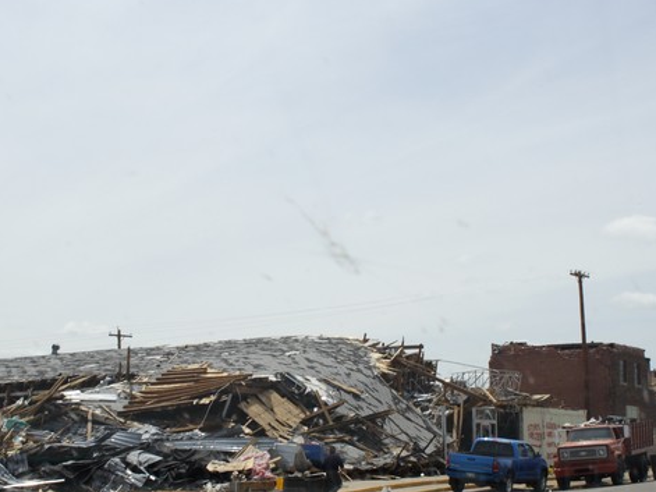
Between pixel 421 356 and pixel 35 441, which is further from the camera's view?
pixel 421 356

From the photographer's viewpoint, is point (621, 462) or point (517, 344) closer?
point (621, 462)

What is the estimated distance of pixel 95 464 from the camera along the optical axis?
104 feet

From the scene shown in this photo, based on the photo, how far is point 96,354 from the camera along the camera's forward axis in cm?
5471

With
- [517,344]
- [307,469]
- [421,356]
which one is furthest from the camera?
[517,344]

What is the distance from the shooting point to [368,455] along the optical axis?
37.4 metres

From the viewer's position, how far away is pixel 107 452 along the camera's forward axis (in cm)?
3220

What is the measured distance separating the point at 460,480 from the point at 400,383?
15.5 meters

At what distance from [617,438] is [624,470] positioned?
4.08ft

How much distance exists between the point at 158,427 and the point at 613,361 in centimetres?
3852

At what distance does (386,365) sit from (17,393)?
1548 centimetres

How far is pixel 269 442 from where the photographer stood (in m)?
34.7

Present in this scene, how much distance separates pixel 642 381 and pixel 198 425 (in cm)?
4322

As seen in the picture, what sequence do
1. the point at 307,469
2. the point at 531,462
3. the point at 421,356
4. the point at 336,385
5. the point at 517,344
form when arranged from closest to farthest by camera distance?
the point at 307,469 → the point at 531,462 → the point at 336,385 → the point at 421,356 → the point at 517,344

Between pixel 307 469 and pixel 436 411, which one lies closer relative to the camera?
pixel 307 469

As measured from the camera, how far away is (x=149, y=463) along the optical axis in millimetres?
31665

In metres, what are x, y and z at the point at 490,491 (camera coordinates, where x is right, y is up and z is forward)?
(4.96, -7.47, 34.10)

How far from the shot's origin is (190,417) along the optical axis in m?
38.3

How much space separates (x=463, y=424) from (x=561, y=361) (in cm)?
2537

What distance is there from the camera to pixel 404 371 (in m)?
49.2

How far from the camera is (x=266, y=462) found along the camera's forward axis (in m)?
31.6

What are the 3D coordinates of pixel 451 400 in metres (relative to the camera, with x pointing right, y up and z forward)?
(5.11, -6.38, 46.32)

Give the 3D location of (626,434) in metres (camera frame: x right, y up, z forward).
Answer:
(10.43, -6.60, 39.47)
